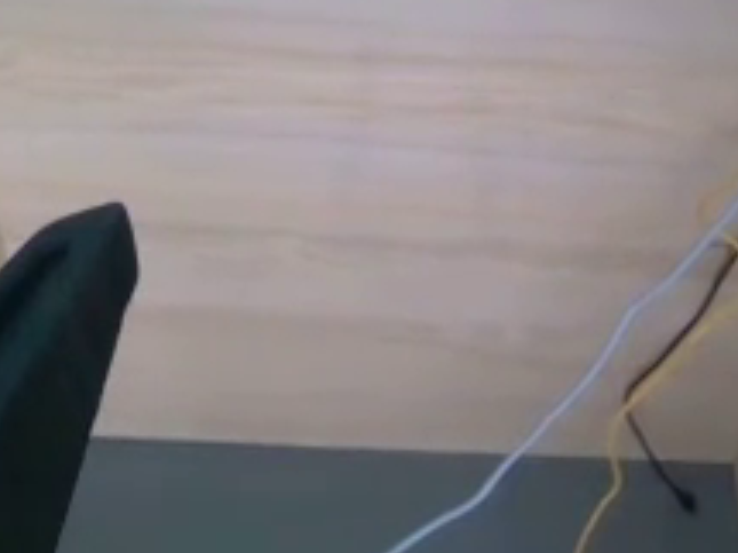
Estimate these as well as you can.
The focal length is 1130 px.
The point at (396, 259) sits 104.5 centimeters from the camera.
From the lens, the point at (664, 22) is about 84.7 centimeters away.
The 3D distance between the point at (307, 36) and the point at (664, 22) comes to 26.9 centimeters.
